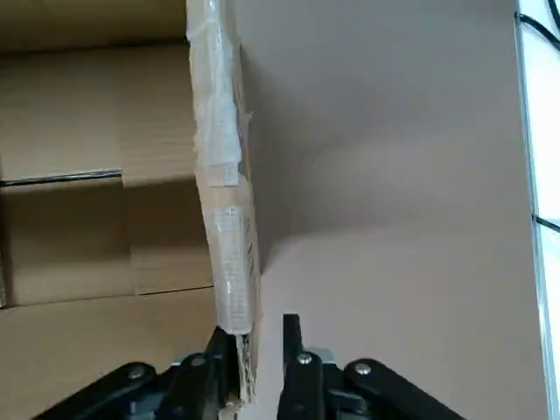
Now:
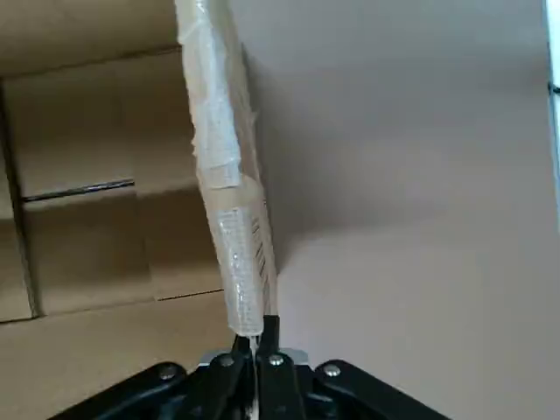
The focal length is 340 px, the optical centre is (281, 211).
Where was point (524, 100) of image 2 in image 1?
[492, 22]
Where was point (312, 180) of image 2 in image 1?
[287, 100]
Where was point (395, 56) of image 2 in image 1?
out of view
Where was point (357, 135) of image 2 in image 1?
[331, 54]
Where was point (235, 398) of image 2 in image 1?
on the gripper
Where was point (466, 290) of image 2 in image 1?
[438, 208]
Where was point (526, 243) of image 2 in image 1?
[493, 163]
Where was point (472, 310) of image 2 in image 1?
[444, 228]
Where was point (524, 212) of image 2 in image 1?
[492, 132]
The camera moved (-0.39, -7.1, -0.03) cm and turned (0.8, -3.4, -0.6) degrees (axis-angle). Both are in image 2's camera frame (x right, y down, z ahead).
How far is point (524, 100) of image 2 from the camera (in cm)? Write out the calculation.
Same point in image 1: (492, 22)
Lens distortion: small
With the camera's turn undone = (492, 22) rotated by (-0.8, 3.4, 0.6) degrees = (521, 23)
Disparity in y = 23 - 100 = -77 px
Pixels from centre = 23 - 211 = -188 px
Depth = (focal length · move down - pixels from centre · move ahead) / disparity = (340 · (-7.1) - (-188) · (-0.03)) / (-77) = (-2414 - 5.64) / (-77) = -2419.64 / (-77) = 31.4 cm
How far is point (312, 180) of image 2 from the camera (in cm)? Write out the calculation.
Same point in image 1: (287, 100)
Lens distortion: small
With the camera's turn undone = (287, 100) rotated by (-0.8, 3.4, 0.6) degrees = (308, 105)
Disparity in y = 105 - 180 = -75 px
Pixels from centre = 105 - 211 = -106 px
Depth = (focal length · move down - pixels from centre · move ahead) / disparity = (340 · (-7.1) - (-106) · (-0.03)) / (-75) = (-2414 - 3.18) / (-75) = -2417.18 / (-75) = 32.2 cm
